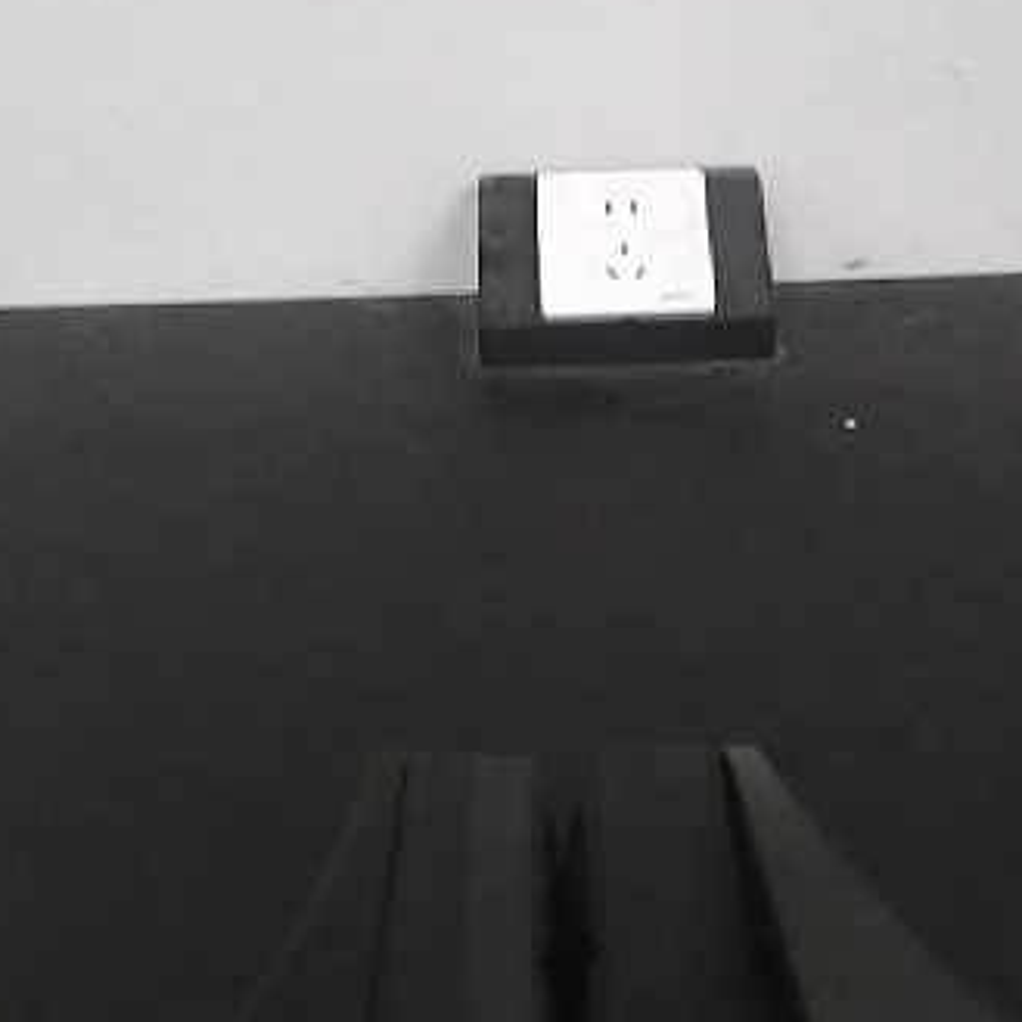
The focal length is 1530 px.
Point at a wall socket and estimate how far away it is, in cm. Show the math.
Position in the image: (622, 237)
Edges: (537, 247), (708, 241)
Span in the image = sqrt((708 - 537)^2 + (247 - 241)^2) = 171 px
Physical span: about 8.4 cm
Depth = focal length * physical span / span in the image = 1530 * 8.4 / 171 = 75.2 cm
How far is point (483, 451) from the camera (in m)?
0.685
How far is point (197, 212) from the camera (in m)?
0.798
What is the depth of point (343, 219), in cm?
80.2
